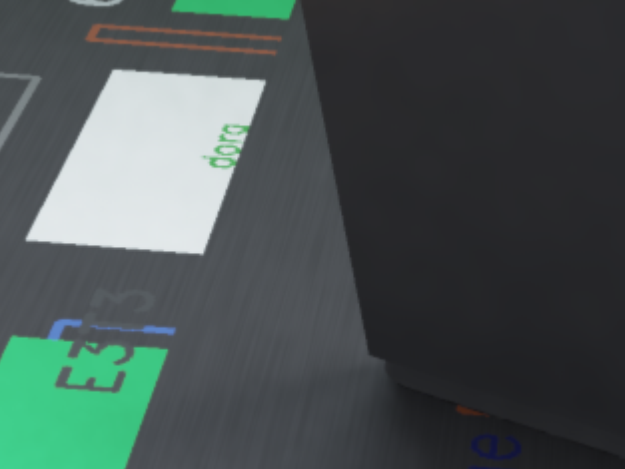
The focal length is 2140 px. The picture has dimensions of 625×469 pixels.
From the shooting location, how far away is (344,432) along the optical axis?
470 mm

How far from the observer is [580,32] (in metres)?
0.379

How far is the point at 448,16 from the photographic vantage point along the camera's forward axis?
39.3 centimetres

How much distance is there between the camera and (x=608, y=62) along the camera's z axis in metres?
0.381

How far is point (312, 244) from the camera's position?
0.543 m

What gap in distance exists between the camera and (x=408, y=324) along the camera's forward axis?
46.7 cm

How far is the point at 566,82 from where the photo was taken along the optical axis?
0.390 meters
